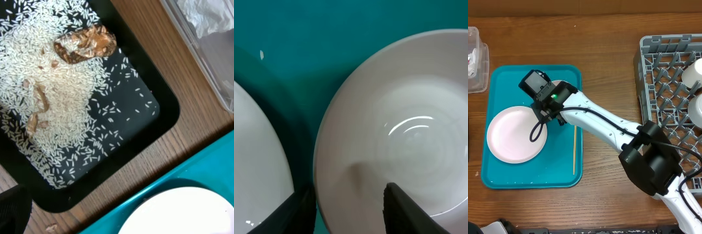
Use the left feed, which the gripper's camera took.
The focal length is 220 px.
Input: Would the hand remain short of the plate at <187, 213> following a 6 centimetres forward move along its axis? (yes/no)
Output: yes
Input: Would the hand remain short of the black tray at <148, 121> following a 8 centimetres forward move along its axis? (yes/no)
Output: yes
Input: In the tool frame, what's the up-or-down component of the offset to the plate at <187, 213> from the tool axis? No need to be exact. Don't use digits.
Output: down seventeen centimetres
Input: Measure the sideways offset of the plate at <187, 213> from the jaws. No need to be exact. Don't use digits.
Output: right seven centimetres
